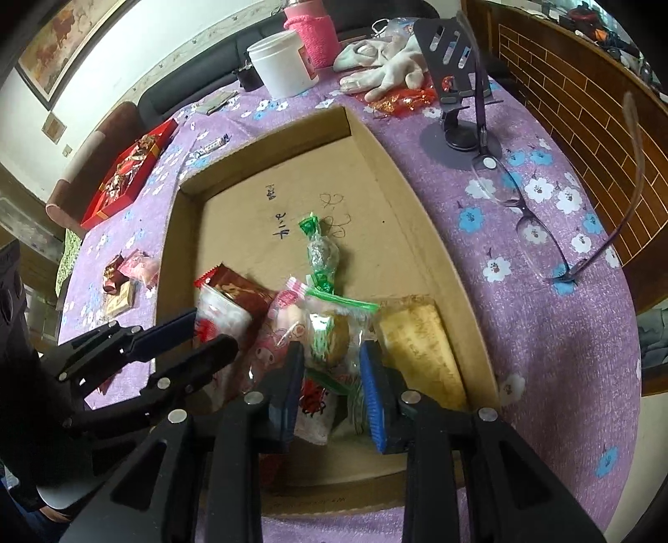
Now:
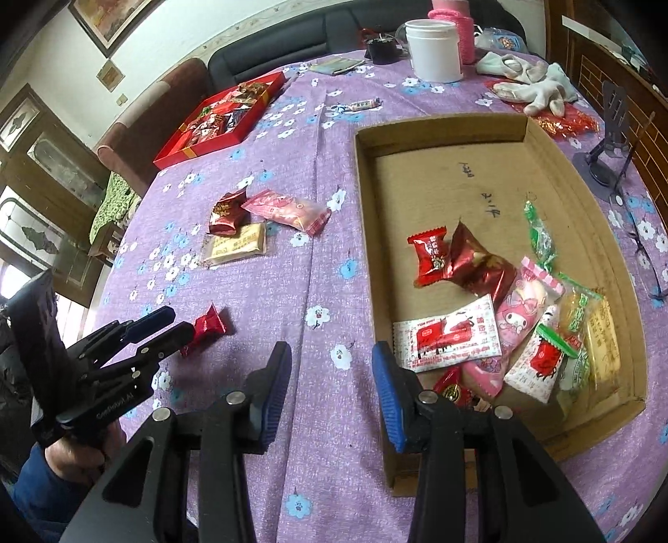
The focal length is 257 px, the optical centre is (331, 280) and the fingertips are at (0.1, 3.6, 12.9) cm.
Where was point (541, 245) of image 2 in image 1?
[312, 262]
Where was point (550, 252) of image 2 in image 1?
[320, 268]
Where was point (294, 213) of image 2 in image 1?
[140, 271]
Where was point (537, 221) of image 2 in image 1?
[314, 234]
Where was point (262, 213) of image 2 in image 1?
[127, 274]
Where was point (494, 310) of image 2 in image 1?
[246, 348]
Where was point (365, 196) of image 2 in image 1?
[172, 250]
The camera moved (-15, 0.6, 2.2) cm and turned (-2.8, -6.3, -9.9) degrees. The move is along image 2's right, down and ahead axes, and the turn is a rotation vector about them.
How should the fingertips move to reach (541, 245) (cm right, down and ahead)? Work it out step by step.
In image 1: (312, 262)
Lens distortion: too large to triangulate
Estimated depth ≈ 14.5 cm
Right of the camera ≈ 15.8 cm
Down from the camera ≈ -2.7 cm
From the fingertips = (right, down, depth) − fingertips = (15.8, -2.7, 14.5) − (0.1, 3.6, 12.9) = (15.7, -6.3, 1.6) cm
Would closing now pinch that exact spot? no
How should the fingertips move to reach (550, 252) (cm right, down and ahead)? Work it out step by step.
In image 1: (320, 268)
Lens distortion: too large to triangulate
Estimated depth ≈ 14.0 cm
Right of the camera ≈ 16.4 cm
Down from the camera ≈ -2.1 cm
From the fingertips = (right, down, depth) − fingertips = (16.4, -2.1, 14.0) − (0.1, 3.6, 12.9) = (16.3, -5.7, 1.1) cm
Would closing now pinch that exact spot? no
